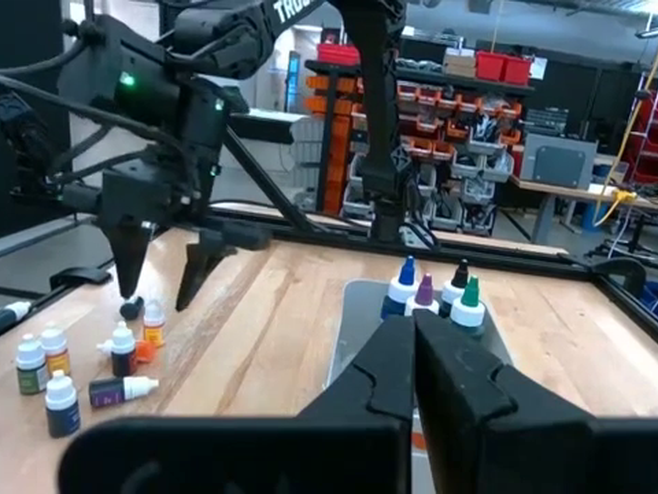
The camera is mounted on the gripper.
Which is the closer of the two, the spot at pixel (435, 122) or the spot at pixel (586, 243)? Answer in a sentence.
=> Between the spot at pixel (435, 122) and the spot at pixel (586, 243), the one that comes first in depth is the spot at pixel (435, 122).
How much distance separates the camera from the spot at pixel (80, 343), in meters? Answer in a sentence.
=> The spot at pixel (80, 343) is at a depth of 0.44 m.
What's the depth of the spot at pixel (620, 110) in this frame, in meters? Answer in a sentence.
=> The distance from the camera to the spot at pixel (620, 110) is 3.79 m.
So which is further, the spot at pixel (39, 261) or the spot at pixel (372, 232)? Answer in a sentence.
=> Depth comparison of the spot at pixel (39, 261) and the spot at pixel (372, 232): the farther is the spot at pixel (39, 261).
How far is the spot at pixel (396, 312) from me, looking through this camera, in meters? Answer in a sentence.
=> From the lens, the spot at pixel (396, 312) is about 0.39 m away.
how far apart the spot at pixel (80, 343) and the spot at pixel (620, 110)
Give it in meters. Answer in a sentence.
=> The actual distance between the spot at pixel (80, 343) and the spot at pixel (620, 110) is close to 4.61 m.
